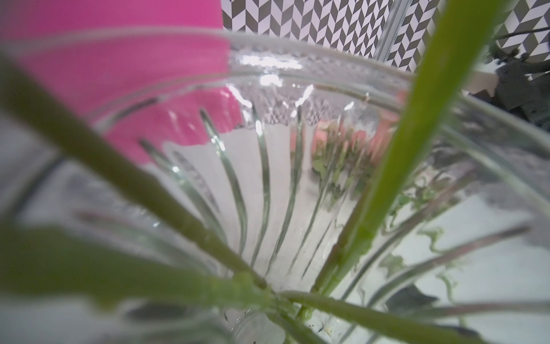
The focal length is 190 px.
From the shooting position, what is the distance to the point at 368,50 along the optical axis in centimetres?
61.3

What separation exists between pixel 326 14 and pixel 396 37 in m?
0.333

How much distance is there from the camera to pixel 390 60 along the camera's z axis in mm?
669

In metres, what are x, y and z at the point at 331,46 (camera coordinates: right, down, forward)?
(0.127, -0.301, 0.483)

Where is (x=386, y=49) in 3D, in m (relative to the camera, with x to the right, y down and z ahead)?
(0.357, -0.393, 0.646)

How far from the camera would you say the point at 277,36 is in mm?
378

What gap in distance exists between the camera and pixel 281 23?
374mm

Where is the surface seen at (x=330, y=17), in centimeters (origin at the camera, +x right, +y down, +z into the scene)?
(11.7, -34.3, 44.9)

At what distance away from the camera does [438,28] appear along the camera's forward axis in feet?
0.240

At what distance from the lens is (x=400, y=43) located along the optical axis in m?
0.630

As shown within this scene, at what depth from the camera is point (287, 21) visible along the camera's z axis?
0.381 metres

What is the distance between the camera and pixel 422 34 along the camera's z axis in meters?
0.608

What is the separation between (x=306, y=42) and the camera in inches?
16.88
